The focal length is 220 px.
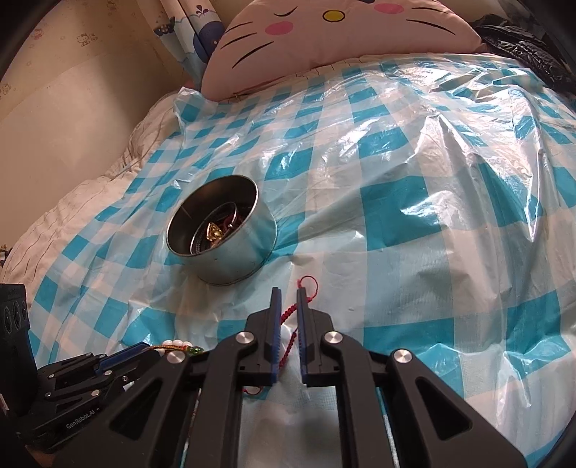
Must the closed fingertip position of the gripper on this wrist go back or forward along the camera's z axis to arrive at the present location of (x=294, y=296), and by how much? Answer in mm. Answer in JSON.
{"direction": "forward", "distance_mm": 22}

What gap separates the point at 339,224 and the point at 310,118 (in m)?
0.27

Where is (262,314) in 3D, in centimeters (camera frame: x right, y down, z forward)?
(-1.2, 3.4, 9.8)

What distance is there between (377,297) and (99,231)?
46.4 cm

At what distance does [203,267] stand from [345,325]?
0.383ft

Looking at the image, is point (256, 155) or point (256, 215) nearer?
point (256, 215)

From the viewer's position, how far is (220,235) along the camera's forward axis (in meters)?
0.20

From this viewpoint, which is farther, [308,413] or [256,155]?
[256,155]

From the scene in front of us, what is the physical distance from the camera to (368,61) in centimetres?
48.0

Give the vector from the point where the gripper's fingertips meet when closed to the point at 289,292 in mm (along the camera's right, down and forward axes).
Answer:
(-1, 0, 26)

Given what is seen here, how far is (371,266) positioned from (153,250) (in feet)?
0.88

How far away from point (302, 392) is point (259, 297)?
0.08 meters

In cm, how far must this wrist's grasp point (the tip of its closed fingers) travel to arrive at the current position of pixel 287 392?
5.4

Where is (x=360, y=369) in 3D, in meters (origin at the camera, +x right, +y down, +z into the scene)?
(0.023, 0.041, 0.060)

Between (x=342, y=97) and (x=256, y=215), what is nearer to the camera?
(x=256, y=215)

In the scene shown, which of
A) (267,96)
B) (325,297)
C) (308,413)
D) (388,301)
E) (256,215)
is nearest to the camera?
(308,413)

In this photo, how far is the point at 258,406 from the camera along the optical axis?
0.330ft

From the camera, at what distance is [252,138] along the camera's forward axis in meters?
0.38

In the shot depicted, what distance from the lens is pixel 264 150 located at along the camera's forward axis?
307mm

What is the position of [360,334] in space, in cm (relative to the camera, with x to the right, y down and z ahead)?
(4.3, 5.6, 12.1)

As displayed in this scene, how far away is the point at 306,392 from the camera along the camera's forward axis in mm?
101

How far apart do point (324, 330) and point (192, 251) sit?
0.544 ft

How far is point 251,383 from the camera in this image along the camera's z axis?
65 millimetres

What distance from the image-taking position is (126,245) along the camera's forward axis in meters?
0.29

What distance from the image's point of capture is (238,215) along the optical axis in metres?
0.20

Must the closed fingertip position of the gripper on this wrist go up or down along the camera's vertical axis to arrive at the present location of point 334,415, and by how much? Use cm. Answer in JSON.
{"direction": "down", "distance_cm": 5.2}

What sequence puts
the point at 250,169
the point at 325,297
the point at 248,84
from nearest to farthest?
1. the point at 325,297
2. the point at 250,169
3. the point at 248,84
